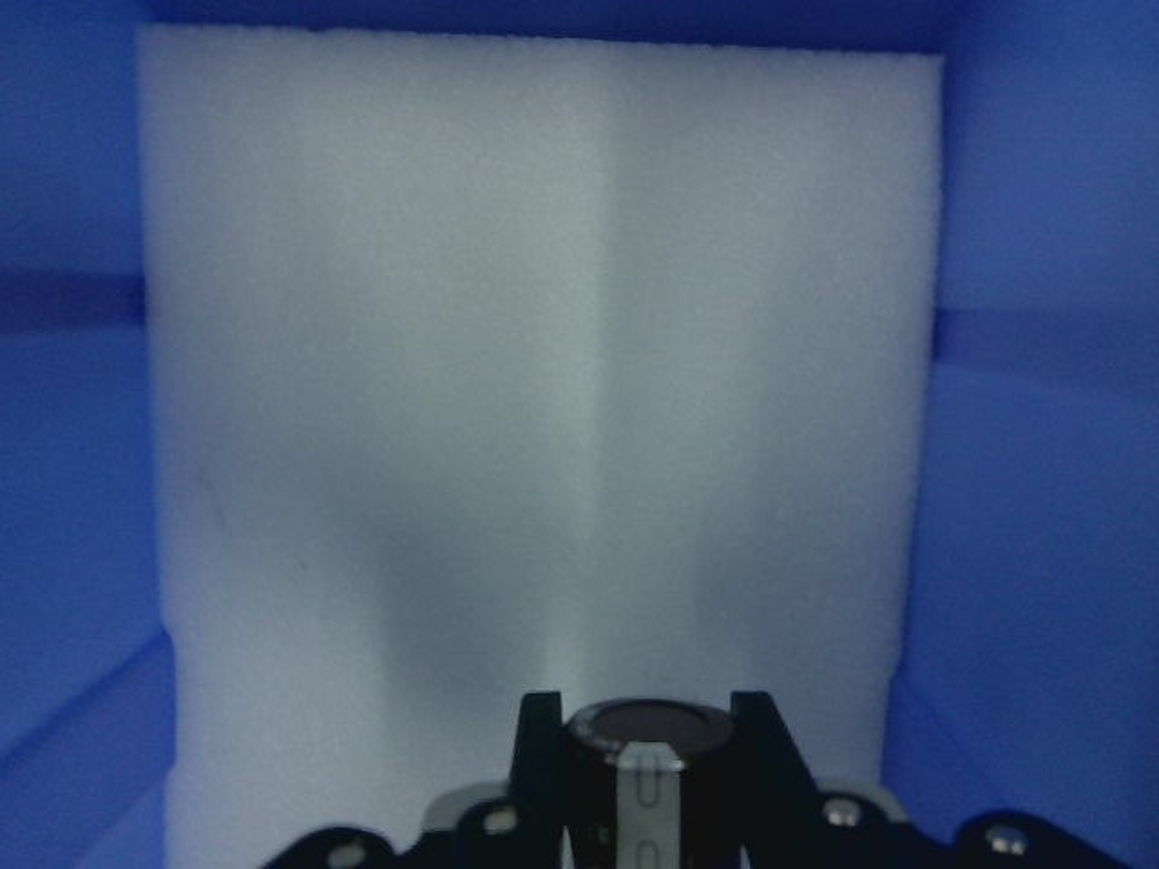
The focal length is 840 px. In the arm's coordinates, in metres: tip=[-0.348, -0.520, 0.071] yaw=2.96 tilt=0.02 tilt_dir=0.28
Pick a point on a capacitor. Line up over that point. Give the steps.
Capacitor: at (649, 775)
Spot straight below the gripper: (647, 743)
Error right in the image ~ -0.001 m
Error up in the image ~ 0.012 m (measured in the arm's xy plane; from this camera angle, the point appears below the landing spot)
Image right, in the arm's axes = (cos(yaw), sin(yaw)) = (cos(2.96), sin(2.96)) = (-0.984, 0.181)
Image up, in the arm's axes = (-sin(yaw), cos(yaw)) = (-0.181, -0.984)
Move = error right * image right + error up * image up = -0.001 * (-0.984, 0.181) + 0.012 * (-0.181, -0.984) = (-0.001, -0.012) m
Goal = tip + move = (-0.348, -0.520) + (-0.001, -0.012) = (-0.349, -0.532) m
Distance to move = sqrt((-0.001)**2 + (-0.012)**2) = 0.012 m
Already lined up (within 0.02 m)? 0.012 < 0.02, so yes
